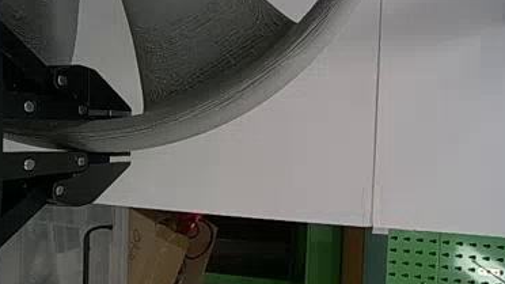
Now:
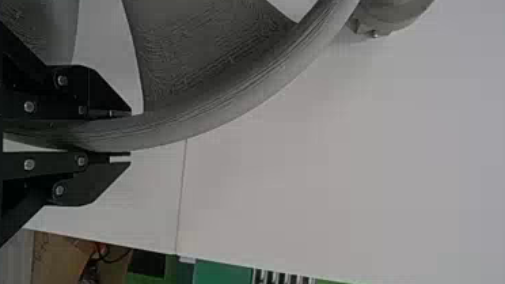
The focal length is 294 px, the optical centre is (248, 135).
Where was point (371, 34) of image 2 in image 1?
out of view
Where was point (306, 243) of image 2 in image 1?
[502, 206]
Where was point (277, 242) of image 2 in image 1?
[474, 206]
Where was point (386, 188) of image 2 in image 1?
out of view
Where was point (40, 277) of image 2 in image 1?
[135, 276]
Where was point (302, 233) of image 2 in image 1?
[497, 196]
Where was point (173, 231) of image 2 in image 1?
[367, 204]
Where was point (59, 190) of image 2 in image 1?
on the gripper
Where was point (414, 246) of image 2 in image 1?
out of view
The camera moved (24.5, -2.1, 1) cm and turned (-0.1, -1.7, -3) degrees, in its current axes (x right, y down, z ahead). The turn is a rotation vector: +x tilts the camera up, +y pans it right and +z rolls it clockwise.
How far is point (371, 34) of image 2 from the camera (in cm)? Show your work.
Match in image 1: out of view, so can't triangulate
Depth by eye ≈ 32.1 cm
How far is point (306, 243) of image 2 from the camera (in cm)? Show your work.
Match in image 1: (502, 206)
Lens distortion: small
Corrected for the turn = (502, 206) rotated by (0.1, 1.7, 3) degrees = (513, 221)
Parallax in x = 513 - 306 = 207 px
Pixels from centre = 513 - 248 = 265 px
Depth = (focal length × move right - pixels from centre × move ahead) / parallax = (294 × 24.5 - 265 × 1) / 207 = (7203 - 265) / 207 = 6938 / 207 = 33.5 cm
